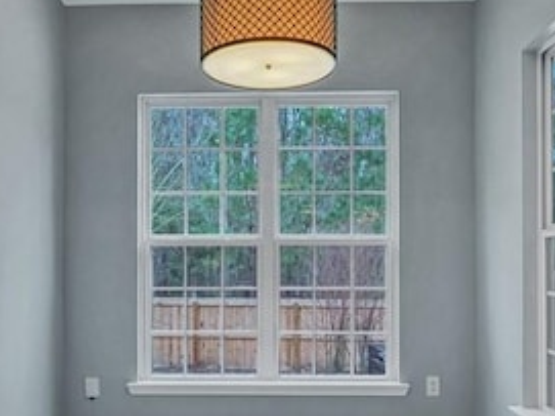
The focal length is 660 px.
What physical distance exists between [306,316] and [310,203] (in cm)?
71

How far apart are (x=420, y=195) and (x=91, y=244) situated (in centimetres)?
207

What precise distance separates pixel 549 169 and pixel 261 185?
66.4 inches

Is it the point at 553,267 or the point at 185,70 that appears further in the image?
the point at 185,70

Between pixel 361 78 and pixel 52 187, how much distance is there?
198cm

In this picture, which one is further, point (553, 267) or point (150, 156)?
point (150, 156)

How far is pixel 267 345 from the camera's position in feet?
13.4

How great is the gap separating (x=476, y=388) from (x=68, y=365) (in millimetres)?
2527

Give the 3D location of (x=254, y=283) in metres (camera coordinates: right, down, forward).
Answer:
(-0.14, 0.49, 4.13)

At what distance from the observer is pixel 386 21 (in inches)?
165

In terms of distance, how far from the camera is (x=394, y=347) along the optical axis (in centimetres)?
405

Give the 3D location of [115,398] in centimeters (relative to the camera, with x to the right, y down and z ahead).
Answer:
(-101, 119, 398)

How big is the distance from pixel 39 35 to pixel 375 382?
283 centimetres

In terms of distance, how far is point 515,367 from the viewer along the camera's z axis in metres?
3.38

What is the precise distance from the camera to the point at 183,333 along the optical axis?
13.5 ft

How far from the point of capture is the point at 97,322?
4030 mm

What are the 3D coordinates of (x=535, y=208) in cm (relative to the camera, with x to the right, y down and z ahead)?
(129, 1, 331)

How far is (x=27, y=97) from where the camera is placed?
3544 millimetres

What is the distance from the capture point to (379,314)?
4107 mm

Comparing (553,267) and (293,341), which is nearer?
(553,267)

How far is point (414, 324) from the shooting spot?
4.02m
